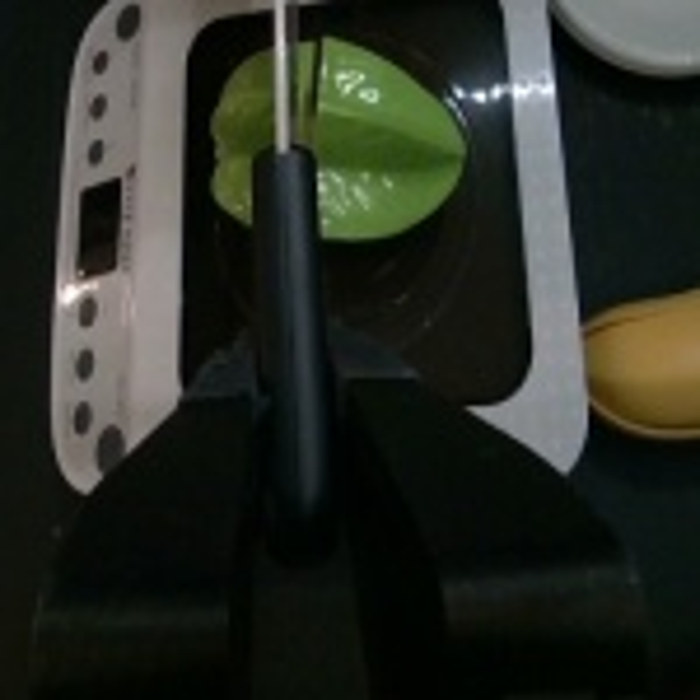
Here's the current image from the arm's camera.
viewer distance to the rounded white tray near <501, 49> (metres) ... 0.26
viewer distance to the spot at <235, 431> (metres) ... 0.10
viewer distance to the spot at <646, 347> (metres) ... 0.24
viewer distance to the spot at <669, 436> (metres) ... 0.24
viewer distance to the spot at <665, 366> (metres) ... 0.24
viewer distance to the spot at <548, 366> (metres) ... 0.23
